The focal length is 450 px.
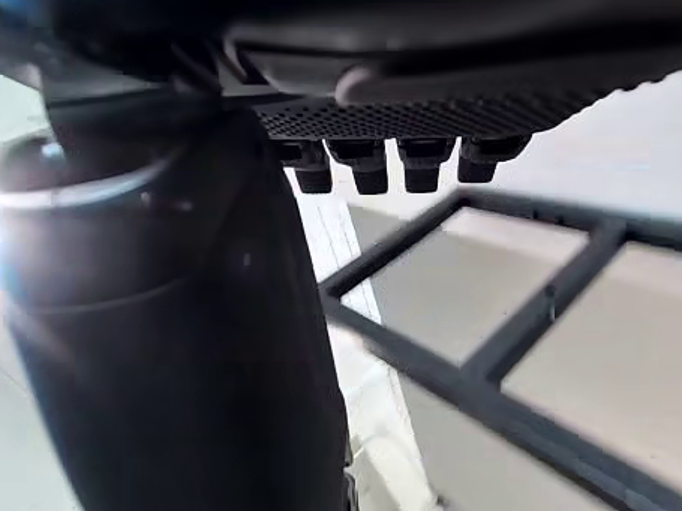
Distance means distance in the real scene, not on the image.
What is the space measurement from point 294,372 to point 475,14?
49mm

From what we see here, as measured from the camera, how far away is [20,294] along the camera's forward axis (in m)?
0.049

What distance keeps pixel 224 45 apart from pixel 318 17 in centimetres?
1.0

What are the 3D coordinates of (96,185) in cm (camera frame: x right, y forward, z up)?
(-2.6, 5.0, 0.8)

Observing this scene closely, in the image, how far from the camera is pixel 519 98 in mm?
67

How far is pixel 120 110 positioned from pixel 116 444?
38 millimetres

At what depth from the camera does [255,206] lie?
0.193ft

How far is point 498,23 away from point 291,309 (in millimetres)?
44

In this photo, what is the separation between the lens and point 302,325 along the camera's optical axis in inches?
2.57

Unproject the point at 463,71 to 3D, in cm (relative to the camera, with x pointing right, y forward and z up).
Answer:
(1.4, 5.1, 2.1)

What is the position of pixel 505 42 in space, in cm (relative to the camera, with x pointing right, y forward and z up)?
(1.8, 4.8, 2.4)

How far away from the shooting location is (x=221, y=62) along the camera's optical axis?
0.161 feet

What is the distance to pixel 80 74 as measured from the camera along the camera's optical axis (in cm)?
4.9

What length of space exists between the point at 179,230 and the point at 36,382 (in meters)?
0.023

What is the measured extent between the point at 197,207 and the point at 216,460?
0.031 m

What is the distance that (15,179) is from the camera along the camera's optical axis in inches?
1.90

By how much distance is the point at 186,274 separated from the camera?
0.054 meters

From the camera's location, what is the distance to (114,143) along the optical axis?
0.163 feet
